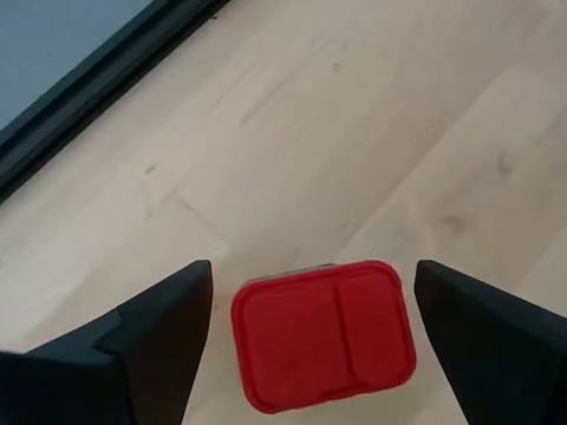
> In this picture, how far from the camera is the spot at (435, 250)? Use a full sentence.
The camera's distance to the spot at (435, 250) comes out to 23 centimetres.
> Depth of the spot at (548, 244) from the viewer? Use a full sentence.
The spot at (548, 244) sits 24 centimetres from the camera.
> Estimate how far the spot at (514, 59) lies from the spot at (548, 244) in the physical scene. Reply in plain English.
Straight-line distance, the spot at (548, 244) to the spot at (514, 59): 12 centimetres.
> Between the spot at (268, 364) and the spot at (491, 36), which is further from where the shot was taken? Use a full sentence.
In terms of distance to the camera, between the spot at (491, 36) and the spot at (268, 364) the larger belongs to the spot at (491, 36).
> Is the spot at (526, 82) less than 17 centimetres away from where the picture was taken? Return a boolean.
false
> Compute the depth of the spot at (514, 59) in camera coordinates. Use a full sentence.
By my estimate, the spot at (514, 59) is 26 centimetres from the camera.
> How far is the spot at (540, 126) away from the spot at (526, 82)? Use a full sentence.
The Euclidean distance from the spot at (540, 126) to the spot at (526, 82) measures 3 centimetres.
> What is the distance between the camera and the spot at (540, 126)? Use a full sentence.
By my estimate, the spot at (540, 126) is 25 centimetres from the camera.
